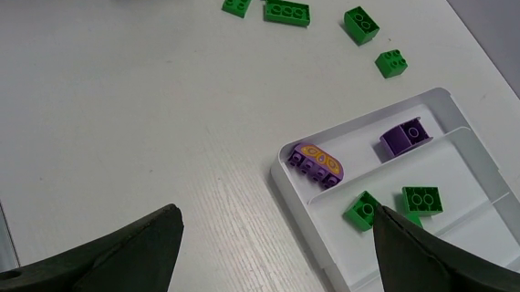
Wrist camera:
[request] how much to nudge the hand left or right for the shallow white plastic divided tray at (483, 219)
Answer in m.
[reply] 0.26 right
[request] How far forward along the approach axis does the shallow white plastic divided tray sit relative to the gripper's fingertips, in m?
[reply] 0.17
